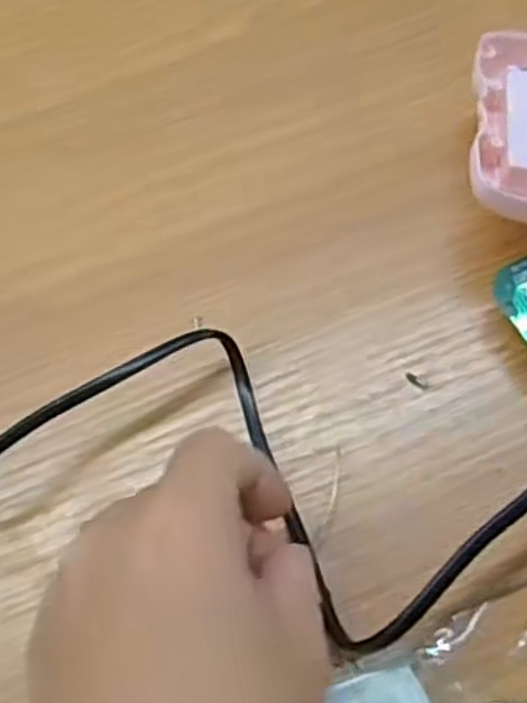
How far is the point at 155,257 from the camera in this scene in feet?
1.18

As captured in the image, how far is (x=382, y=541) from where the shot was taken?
30.2 cm

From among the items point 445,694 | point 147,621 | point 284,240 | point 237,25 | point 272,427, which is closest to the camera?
point 147,621

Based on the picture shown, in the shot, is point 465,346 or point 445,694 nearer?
point 445,694

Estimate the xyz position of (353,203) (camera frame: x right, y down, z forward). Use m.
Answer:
(0.038, -0.062, 0.361)

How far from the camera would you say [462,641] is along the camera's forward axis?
0.29m

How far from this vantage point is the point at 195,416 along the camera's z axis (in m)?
0.33

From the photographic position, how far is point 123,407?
33.0cm

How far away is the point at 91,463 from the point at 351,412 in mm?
97

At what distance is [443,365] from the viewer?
325 millimetres

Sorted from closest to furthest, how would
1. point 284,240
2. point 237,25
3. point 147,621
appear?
1. point 147,621
2. point 284,240
3. point 237,25

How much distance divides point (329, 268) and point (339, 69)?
0.10 m

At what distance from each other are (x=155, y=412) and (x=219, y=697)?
0.475ft

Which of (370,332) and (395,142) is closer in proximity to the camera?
(370,332)

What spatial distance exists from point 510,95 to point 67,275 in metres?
0.19

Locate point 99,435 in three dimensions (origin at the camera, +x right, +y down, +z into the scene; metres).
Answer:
(-0.061, 0.030, 0.329)

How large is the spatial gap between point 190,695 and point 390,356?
164 millimetres

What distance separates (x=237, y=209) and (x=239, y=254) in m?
0.02

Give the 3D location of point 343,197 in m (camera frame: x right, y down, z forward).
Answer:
(0.034, -0.065, 0.363)

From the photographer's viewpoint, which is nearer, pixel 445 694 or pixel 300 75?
pixel 445 694

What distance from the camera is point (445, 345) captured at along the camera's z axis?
329 millimetres

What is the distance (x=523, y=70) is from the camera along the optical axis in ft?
1.10

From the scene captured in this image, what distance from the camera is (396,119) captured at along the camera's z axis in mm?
372
